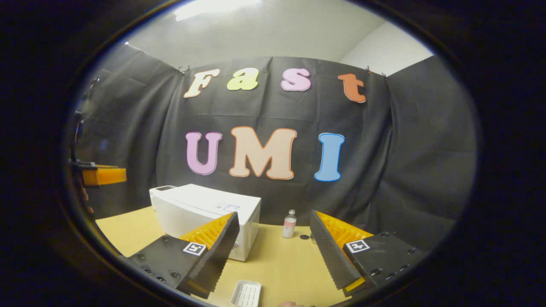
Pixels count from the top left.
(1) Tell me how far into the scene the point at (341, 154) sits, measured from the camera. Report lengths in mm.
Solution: about 740 mm
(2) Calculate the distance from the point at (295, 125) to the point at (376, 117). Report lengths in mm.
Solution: about 560 mm
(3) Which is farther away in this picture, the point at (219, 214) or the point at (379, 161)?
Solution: the point at (379, 161)
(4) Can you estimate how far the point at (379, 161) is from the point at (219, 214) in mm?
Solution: about 942 mm
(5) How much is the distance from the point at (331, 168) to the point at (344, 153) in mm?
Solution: about 131 mm
